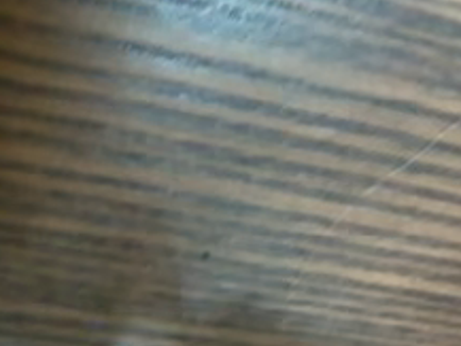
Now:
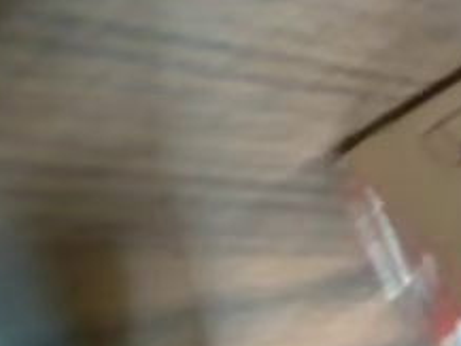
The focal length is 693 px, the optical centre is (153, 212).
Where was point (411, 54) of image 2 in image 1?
out of view
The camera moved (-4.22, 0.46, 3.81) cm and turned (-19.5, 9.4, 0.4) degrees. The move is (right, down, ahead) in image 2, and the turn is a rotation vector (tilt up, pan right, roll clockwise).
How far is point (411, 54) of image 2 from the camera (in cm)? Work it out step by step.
Match in image 1: out of view, so can't triangulate
Depth by eye: about 7.4 cm
